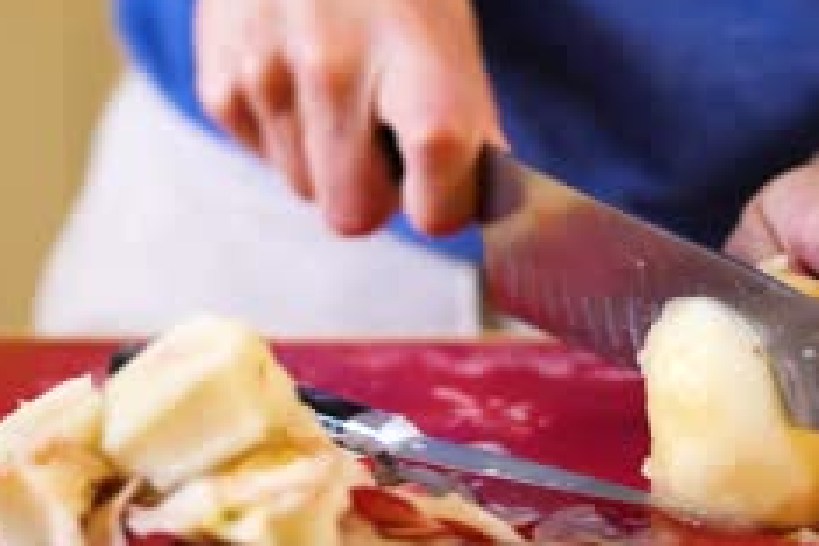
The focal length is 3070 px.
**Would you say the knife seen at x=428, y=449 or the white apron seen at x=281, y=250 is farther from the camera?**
The white apron

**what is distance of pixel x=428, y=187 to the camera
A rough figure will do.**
1.0 m

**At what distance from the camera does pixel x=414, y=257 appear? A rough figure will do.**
1.2 m

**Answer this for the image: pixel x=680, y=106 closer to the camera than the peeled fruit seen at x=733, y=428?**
Nope

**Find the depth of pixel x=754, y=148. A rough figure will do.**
1.2 m

